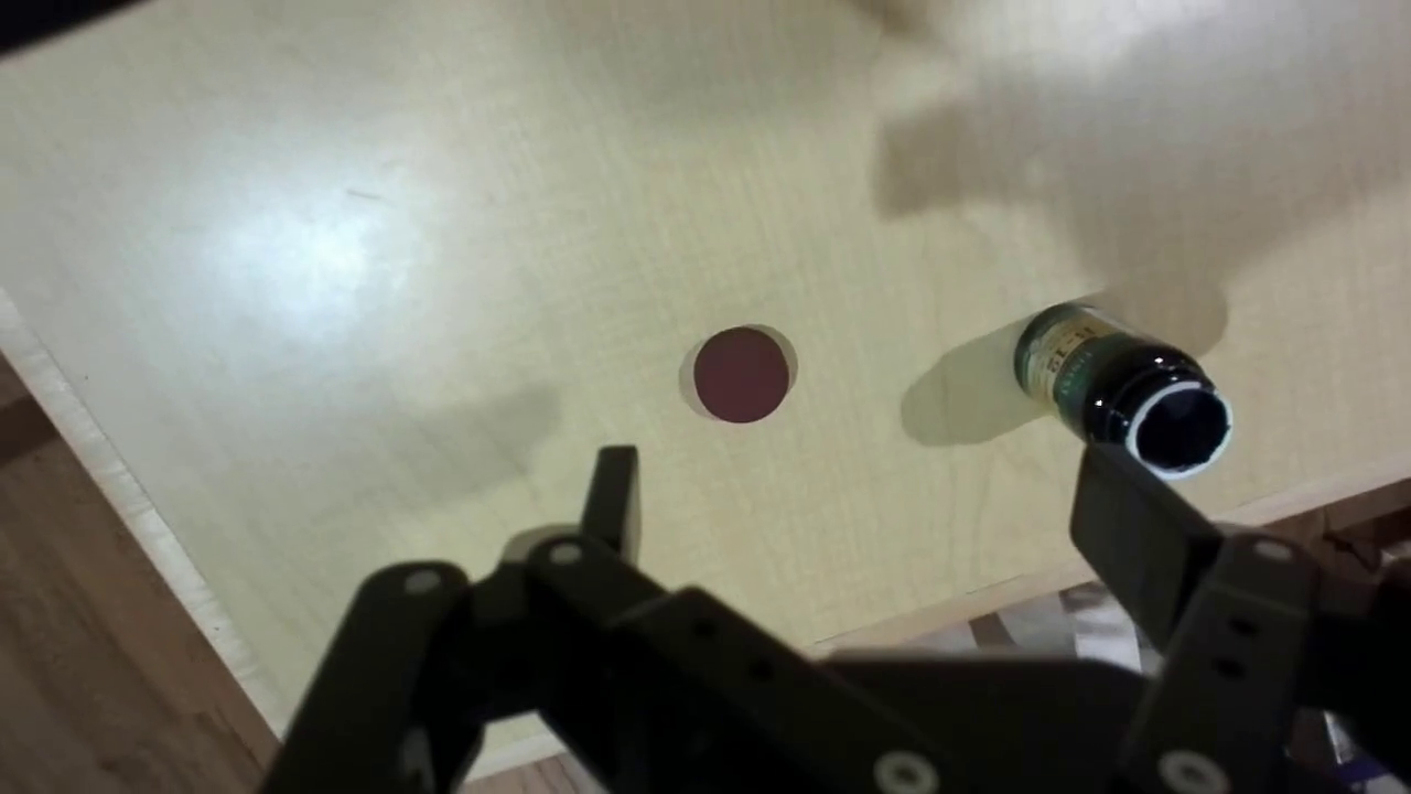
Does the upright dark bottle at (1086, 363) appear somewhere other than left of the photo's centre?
Yes
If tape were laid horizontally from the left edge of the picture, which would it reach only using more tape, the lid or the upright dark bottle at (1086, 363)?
The upright dark bottle
